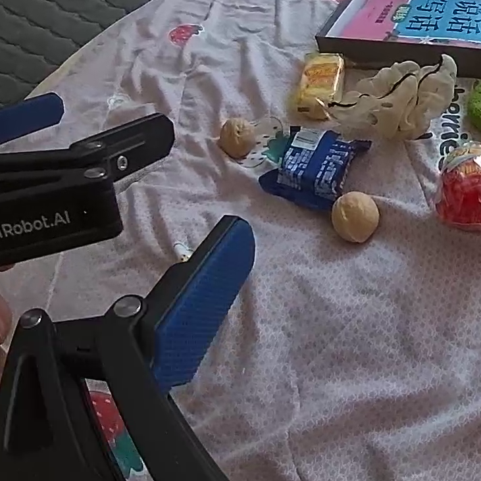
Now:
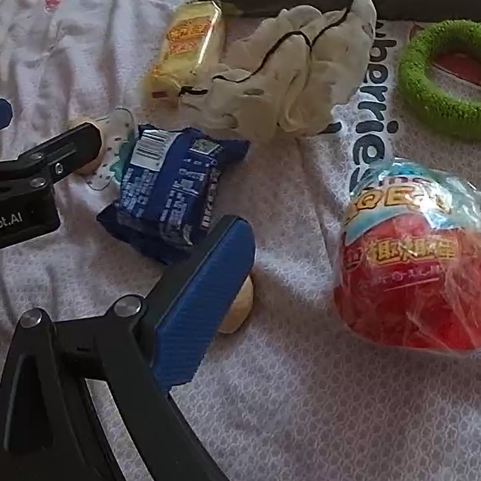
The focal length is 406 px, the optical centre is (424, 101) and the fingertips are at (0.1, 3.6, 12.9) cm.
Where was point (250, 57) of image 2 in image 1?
[376, 89]
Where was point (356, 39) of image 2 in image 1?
[447, 80]
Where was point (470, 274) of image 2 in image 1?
out of view
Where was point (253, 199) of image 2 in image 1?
[376, 171]
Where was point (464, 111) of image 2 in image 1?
out of view
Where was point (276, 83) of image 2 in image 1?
[399, 102]
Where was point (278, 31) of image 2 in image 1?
[394, 74]
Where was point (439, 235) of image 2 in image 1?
out of view
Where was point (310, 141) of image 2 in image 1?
[412, 142]
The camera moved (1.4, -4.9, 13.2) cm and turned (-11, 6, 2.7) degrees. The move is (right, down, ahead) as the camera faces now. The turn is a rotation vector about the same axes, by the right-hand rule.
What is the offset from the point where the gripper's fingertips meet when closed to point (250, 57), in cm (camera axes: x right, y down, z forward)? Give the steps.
Same point in image 1: (376, 89)
Lens distortion: too large to triangulate
Depth by eye ~ 20.6 cm
Right of the camera ~ -9.5 cm
Down from the camera ~ -2.4 cm
Offset = (right, down, depth) - fingertips = (-9.5, -2.4, 20.6) - (0.1, 3.6, 12.9) = (-9.6, -6.0, 7.7) cm
Would closing now pinch that exact spot? no
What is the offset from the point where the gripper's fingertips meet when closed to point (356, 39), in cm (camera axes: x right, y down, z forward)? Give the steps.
Same point in image 1: (447, 80)
Lens distortion: small
With the camera's turn undone = (447, 80) rotated by (11, -6, -2.7) degrees = (401, 0)
Parallax in x = 401 - 356 = 45 px
Pixels from centre = 401 - 424 = -23 px
Depth = (focal length * move right - pixels from centre * move ahead) / parallax = (406 * 1.4 - (-23) * 13.2) / 45 = (568.4 - (-303.6)) / 45 = 872 / 45 = 19.4 cm
Right of the camera = (x - centre x) * depth / focal length = (356 - 424) * 19.4 / 406 = -3.2 cm
Down from the camera = (y - centre y) * depth / focal length = (39 - 101) * 19.4 / 406 = -3.0 cm
Offset = (right, down, depth) - fingertips = (-3.2, -3.0, 19.4) - (0.1, 3.6, 12.9) = (-3.3, -6.6, 6.5) cm
Would closing now pinch that exact spot? no
